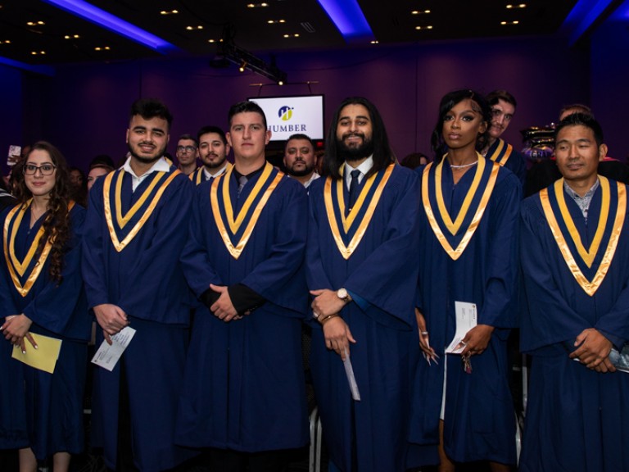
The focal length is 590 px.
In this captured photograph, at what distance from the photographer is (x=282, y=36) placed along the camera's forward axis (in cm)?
1128

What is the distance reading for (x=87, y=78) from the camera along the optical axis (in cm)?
1416

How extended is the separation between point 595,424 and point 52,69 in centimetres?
1486

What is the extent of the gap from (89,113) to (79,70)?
111 centimetres

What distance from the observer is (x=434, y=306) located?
9.78 ft

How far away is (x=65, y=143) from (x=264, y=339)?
13043mm

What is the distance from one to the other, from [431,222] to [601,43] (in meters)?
8.88

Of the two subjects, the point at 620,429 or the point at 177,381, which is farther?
the point at 177,381

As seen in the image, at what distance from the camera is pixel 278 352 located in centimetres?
308

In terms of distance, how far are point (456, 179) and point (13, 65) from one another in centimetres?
1336

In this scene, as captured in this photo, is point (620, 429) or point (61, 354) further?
point (61, 354)

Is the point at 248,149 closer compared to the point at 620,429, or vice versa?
the point at 620,429

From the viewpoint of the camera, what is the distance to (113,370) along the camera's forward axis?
3.11 metres

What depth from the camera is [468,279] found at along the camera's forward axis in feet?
9.61

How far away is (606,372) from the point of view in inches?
106

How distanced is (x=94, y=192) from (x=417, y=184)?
1.82m

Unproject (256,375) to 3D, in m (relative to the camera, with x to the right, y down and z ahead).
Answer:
(-0.30, 0.73, 3.05)

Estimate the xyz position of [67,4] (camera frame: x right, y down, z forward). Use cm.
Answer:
(-420, -393, 997)

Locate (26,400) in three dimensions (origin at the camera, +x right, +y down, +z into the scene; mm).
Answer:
(-1612, 919, 3281)

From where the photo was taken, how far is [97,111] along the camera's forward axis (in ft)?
46.2

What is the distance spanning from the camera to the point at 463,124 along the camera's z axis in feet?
10.2
